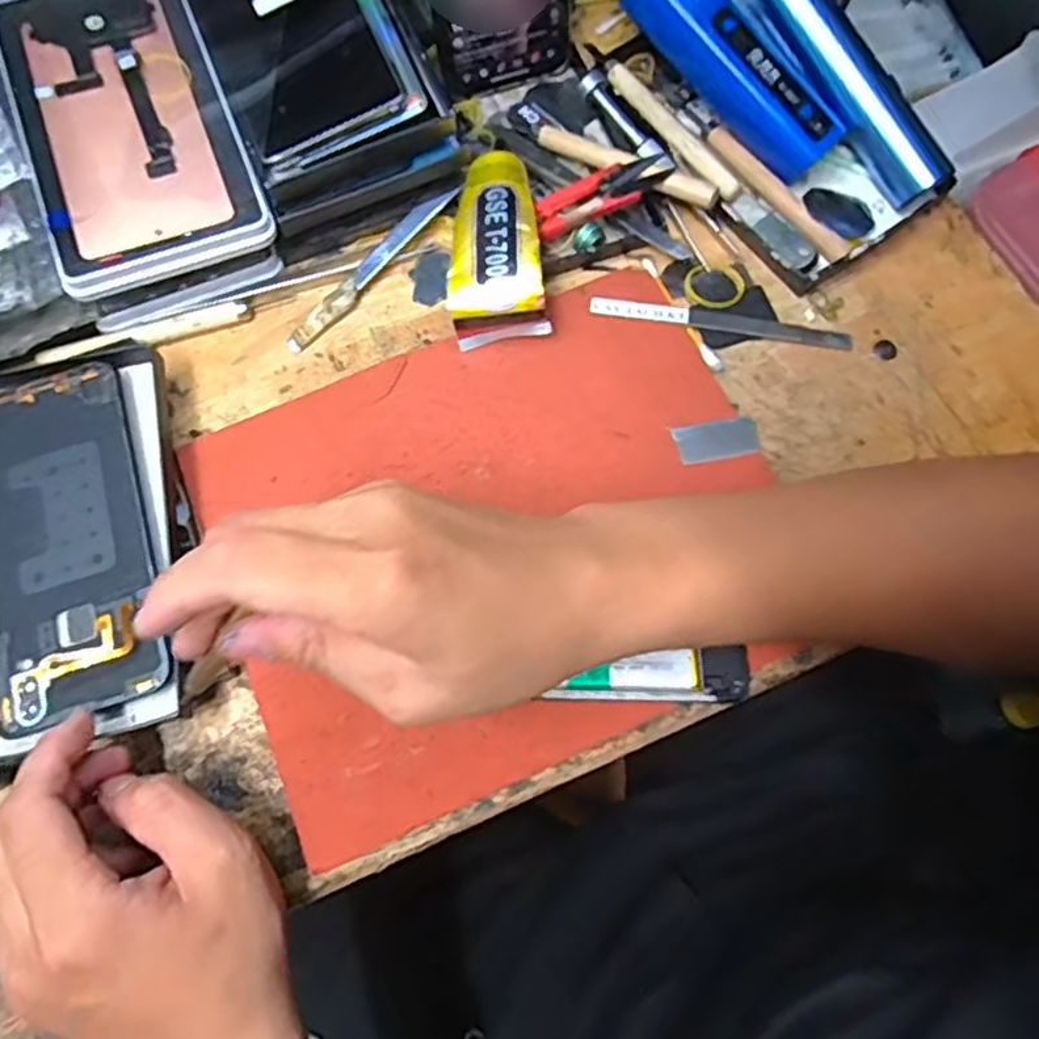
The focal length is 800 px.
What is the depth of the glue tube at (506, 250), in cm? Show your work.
Edge pixels: (480, 155), (504, 340)
Actual size: about 9.4 cm
Apparent size = sqrt((504 - 480)^2 + (340 - 155)^2) = 187 px
Distance from the camera = focal length * actual size / apparent size = 800 * 9.4 / 187 = 40.2 cm
